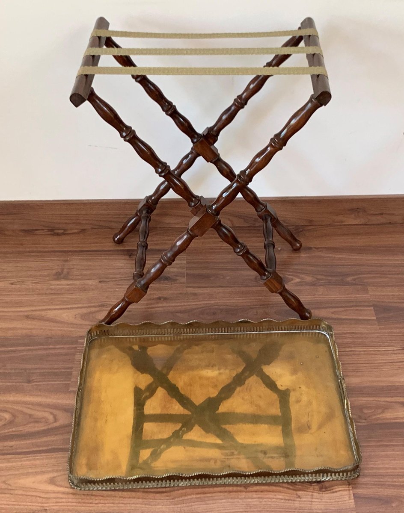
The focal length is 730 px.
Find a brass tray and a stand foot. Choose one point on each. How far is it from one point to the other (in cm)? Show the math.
Brass tray: at (212, 405), depth ≈ 148.2 cm
Stand foot: at (295, 304), depth ≈ 157.8 cm
Difference across the image ≈ 26.9 cm
Depth difference = 157.8 - 148.2 = 9.6 cm
Total distance = √(difference across the image² + depth difference²) = √(26.9² + 9.6²) = 28.6 cm
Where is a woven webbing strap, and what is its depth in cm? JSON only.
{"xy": [202, 69], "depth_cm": 126.0}
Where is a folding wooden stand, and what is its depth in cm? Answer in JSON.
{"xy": [203, 149], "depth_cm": 137.4}
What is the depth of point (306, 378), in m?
1.51
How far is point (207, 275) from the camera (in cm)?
173.1
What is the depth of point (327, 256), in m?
1.77
